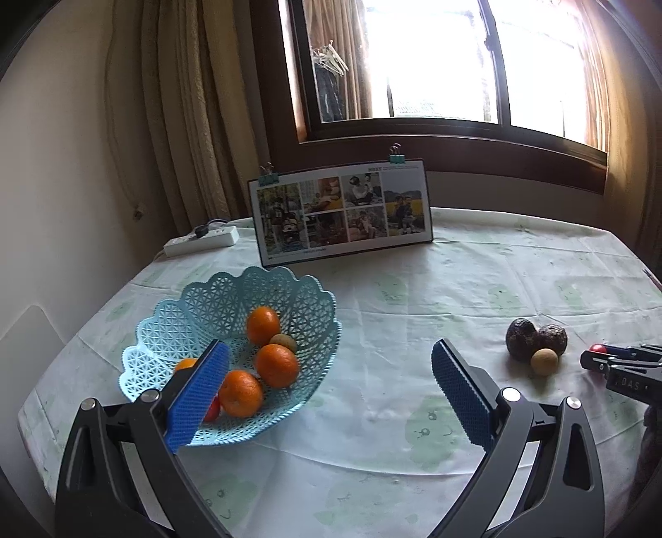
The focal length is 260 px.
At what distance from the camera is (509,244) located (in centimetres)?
37.0

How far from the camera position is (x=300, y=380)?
0.640 ft

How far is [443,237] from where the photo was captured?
16.46 inches

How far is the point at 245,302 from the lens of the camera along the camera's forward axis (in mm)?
291

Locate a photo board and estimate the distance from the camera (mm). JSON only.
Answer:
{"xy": [343, 211], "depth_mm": 395}

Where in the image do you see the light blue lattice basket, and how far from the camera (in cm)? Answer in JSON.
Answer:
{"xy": [206, 301], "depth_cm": 28.2}

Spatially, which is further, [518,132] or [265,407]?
[518,132]

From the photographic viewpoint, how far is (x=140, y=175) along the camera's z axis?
657mm

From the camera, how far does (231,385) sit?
17.3 cm

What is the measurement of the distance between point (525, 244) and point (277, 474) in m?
0.498

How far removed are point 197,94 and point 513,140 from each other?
1055 mm

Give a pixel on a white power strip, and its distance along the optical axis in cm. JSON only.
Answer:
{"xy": [203, 240], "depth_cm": 50.1}

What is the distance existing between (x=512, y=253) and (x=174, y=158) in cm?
97.2

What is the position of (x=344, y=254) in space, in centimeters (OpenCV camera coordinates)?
(2.5, -2.7, 41.0)

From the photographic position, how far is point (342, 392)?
0.658 ft

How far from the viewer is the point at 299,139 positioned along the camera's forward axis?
2.500 feet

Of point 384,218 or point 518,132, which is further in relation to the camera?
point 518,132

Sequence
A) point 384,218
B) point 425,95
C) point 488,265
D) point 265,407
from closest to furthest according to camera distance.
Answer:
point 265,407 → point 488,265 → point 384,218 → point 425,95

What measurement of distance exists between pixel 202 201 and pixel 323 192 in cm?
59.6

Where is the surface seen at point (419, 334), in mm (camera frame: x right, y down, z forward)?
(94, 65, 246)

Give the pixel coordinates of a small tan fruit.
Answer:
[284,343]
